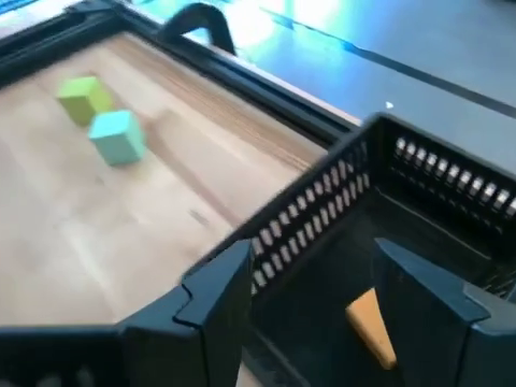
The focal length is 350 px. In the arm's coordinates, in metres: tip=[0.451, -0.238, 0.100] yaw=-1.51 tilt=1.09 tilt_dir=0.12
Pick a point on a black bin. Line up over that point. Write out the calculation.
Black bin: at (448, 176)
Where the gripper would land: (326, 354)
Error right in the picture ≈ 0.079 m
Error up in the picture ≈ 0.086 m
Picture right, in the arm's axes = (cos(yaw), sin(yaw)) = (cos(-1.51), sin(-1.51)) = (0.061, -0.998)
Picture up, in the arm's axes = (-sin(yaw), cos(yaw)) = (0.998, 0.061)
Move = error right × picture right + error up × picture up = 0.079 × (0.061, -0.998) + 0.086 × (0.998, 0.061) = (0.091, -0.074) m
Target = tip + move = (0.451, -0.238) + (0.091, -0.074) = (0.542, -0.312) m
Distance to move = √(0.091² + (-0.074)²) = 0.117 m
Already lined up (within 0.02 m)? 0.117 ≥ 0.02, so no
